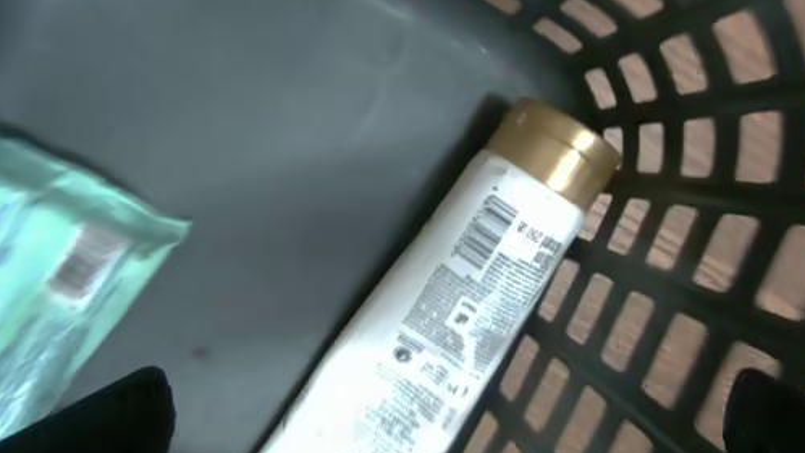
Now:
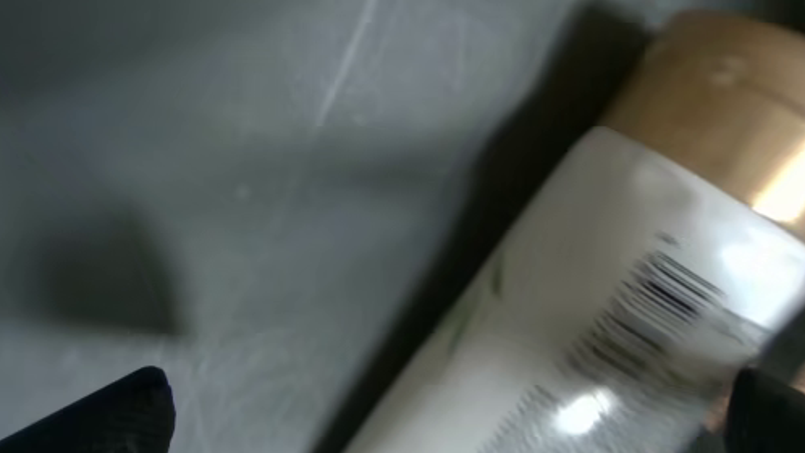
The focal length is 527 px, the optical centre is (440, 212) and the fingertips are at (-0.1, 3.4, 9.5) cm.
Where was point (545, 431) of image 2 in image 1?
[445, 290]
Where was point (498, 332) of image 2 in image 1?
[427, 240]
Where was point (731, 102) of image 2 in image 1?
[528, 134]
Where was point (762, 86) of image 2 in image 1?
[541, 128]
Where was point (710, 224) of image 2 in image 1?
[518, 185]
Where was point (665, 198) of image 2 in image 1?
[497, 171]
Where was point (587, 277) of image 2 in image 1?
[465, 209]
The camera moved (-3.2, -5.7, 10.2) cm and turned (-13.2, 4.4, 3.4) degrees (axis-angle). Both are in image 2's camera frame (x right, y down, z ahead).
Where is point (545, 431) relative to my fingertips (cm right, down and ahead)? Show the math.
Same point in image 1: (445, 290)
Lens distortion: small
Corrected for the turn = (445, 290) rotated by (13.2, -4.4, -3.4) degrees = (405, 169)
Shift in y = 169 - 431 = -262 px
Pixels from centre = 169 - 212 = -43 px
Depth = (focal length * move down - pixels from centre * move ahead) / shift = (527 * (-5.7) - (-43) * 10.2) / (-262) = (-3003.9 - (-438.6)) / (-262) = -2565.3 / (-262) = 9.8 cm
Right of the camera = (x - centre x) * depth / focal length = (545 - 440) * 9.8 / 527 = 2.0 cm
Down from the camera = (y - centre y) * depth / focal length = (431 - 212) * 9.8 / 527 = 4.1 cm
Offset = (right, down, depth) - fingertips = (2.0, 4.1, 9.8) - (-0.1, 3.4, 9.5) = (2.1, 0.7, 0.3) cm
Between the fingers? maybe
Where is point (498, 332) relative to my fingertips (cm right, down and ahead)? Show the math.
Same point in image 1: (427, 240)
Lens distortion: small
Corrected for the turn = (427, 240) rotated by (13.2, -4.4, -3.4) degrees = (384, 119)
Shift in y = 119 - 332 = -213 px
Pixels from centre = 119 - 212 = -93 px
Depth = (focal length * move down - pixels from centre * move ahead) / shift = (527 * (-5.7) - (-93) * 10.2) / (-213) = (-3003.9 - (-948.6)) / (-213) = -2055.3 / (-213) = 9.6 cm
Right of the camera = (x - centre x) * depth / focal length = (498 - 440) * 9.6 / 527 = 1.1 cm
Down from the camera = (y - centre y) * depth / focal length = (332 - 212) * 9.6 / 527 = 2.2 cm
Offset = (right, down, depth) - fingertips = (1.1, 2.2, 9.6) - (-0.1, 3.4, 9.5) = (1.2, -1.2, 0.1) cm
Between the fingers? maybe
